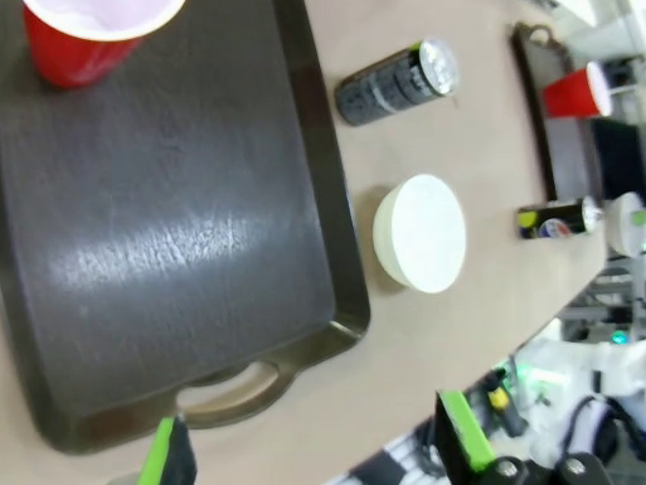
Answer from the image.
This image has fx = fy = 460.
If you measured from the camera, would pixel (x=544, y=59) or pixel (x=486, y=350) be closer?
Pixel (x=486, y=350)
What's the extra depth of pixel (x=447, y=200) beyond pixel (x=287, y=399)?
0.083 m
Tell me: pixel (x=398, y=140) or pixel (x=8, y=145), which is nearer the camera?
Pixel (x=8, y=145)
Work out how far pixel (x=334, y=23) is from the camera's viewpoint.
0.431 m
